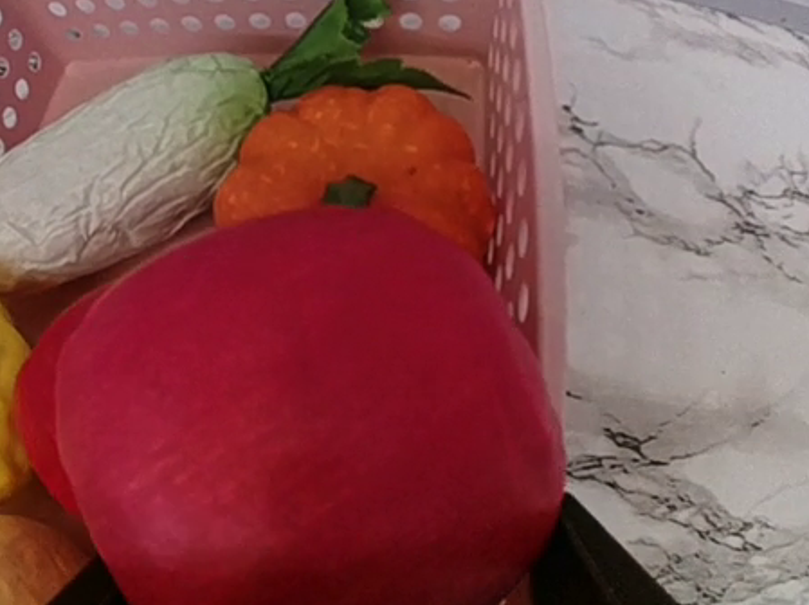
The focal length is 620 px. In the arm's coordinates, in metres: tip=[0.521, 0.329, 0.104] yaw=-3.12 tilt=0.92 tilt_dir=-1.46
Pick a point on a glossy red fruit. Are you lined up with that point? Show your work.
Glossy red fruit: pixel (310, 433)
Where the gripper would land if lowered vertically: (357, 532)
Error right in the image: about -0.001 m
Error up in the image: about 0.013 m
Image right, in the arm's axes = (cos(yaw), sin(yaw)) = (cos(-3.12), sin(-3.12)) = (-1.000, -0.022)
Image up, in the arm's axes = (-sin(yaw), cos(yaw)) = (0.022, -1.000)
Move = error right * image right + error up * image up = -0.001 * (-1.000, -0.022) + 0.013 * (0.022, -1.000) = (0.001, -0.013) m
Target = tip + move = (0.521, 0.329) + (0.001, -0.013) = (0.522, 0.316) m
Length of the move = sqrt(0.001^2 + (-0.013)^2) = 0.013 m
Lined up (within 0.02 m)? 0.013 < 0.02, so yes
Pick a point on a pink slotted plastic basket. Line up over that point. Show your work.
Pink slotted plastic basket: pixel (42, 15)
Where the gripper would land if lowered vertically: (357, 532)
Error right in the image: about -0.138 m
Error up in the image: about 0.189 m
Image right, in the arm's axes = (cos(yaw), sin(yaw)) = (cos(-3.12), sin(-3.12)) = (-1.000, -0.022)
Image up, in the arm's axes = (-sin(yaw), cos(yaw)) = (0.022, -1.000)
Move = error right * image right + error up * image up = -0.138 * (-1.000, -0.022) + 0.189 * (0.022, -1.000) = (0.142, -0.186) m
Target = tip + move = (0.521, 0.329) + (0.142, -0.186) = (0.663, 0.143) m
Length of the move = sqrt(0.142^2 + (-0.186)^2) = 0.234 m
Already lined up (within 0.02 m)? 0.234 >= 0.02, so no
